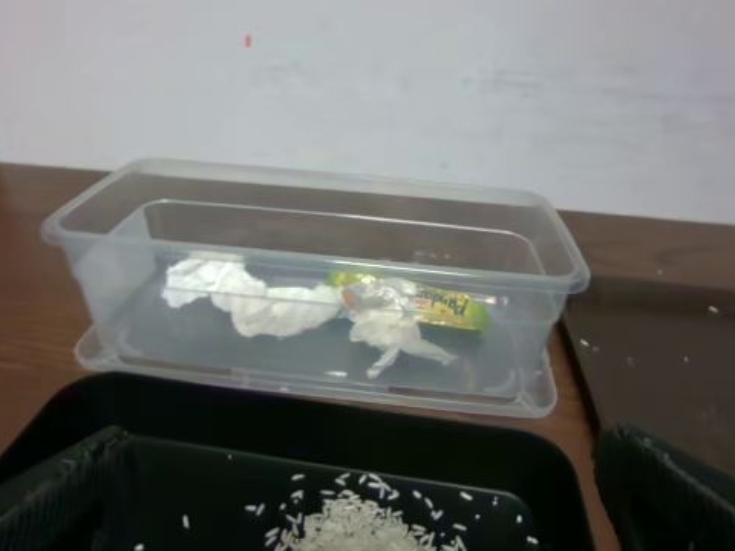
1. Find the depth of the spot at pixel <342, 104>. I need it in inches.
I'd estimate 22.6 in.
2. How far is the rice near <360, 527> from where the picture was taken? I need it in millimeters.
I'd estimate 251 mm.
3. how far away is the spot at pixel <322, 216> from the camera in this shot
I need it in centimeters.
The camera is 40.6 cm from the spot at pixel <322, 216>.
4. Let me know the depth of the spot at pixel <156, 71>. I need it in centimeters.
Around 57.4 cm.
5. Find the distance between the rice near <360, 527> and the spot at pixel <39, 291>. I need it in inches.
About 13.3 in.
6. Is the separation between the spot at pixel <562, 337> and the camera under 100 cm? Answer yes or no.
yes
